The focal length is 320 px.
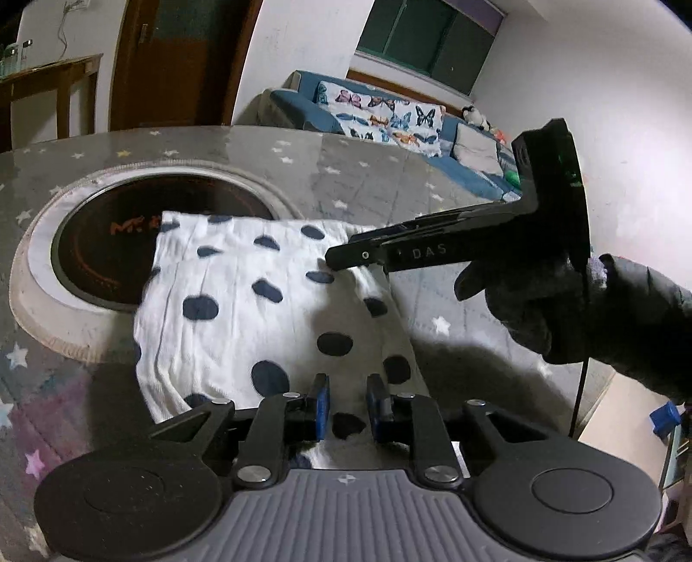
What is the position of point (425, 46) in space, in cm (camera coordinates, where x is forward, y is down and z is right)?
(247.8, -271.0, 81.1)

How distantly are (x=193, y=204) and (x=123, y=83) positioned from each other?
2.015 m

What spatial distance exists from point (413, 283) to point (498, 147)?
3.306 meters

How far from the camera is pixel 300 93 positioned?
5.877 feet

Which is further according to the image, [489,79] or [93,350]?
[489,79]

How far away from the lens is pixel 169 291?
0.551ft

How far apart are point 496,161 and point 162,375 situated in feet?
10.908

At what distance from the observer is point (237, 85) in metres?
1.673

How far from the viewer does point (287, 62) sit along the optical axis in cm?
170.2

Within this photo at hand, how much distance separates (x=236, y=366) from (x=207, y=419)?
0.228 ft

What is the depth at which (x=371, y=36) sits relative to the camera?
7.395ft

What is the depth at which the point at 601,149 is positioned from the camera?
2009 millimetres

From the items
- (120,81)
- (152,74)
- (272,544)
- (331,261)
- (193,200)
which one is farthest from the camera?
(152,74)

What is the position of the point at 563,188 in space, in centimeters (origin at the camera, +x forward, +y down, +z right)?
(14.5, -6.7, 12.3)

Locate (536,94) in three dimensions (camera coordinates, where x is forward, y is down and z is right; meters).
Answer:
(2.394, -2.212, 1.977)

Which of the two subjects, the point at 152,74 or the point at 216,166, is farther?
the point at 152,74

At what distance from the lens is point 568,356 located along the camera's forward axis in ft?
0.699

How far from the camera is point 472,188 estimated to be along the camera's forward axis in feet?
7.185

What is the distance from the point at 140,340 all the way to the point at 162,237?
0.097 meters

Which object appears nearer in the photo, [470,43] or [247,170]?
[247,170]

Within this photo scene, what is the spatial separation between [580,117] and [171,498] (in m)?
3.577

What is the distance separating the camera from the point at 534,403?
9.49 inches

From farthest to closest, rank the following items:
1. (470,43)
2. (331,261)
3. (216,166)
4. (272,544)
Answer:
1. (470,43)
2. (216,166)
3. (331,261)
4. (272,544)
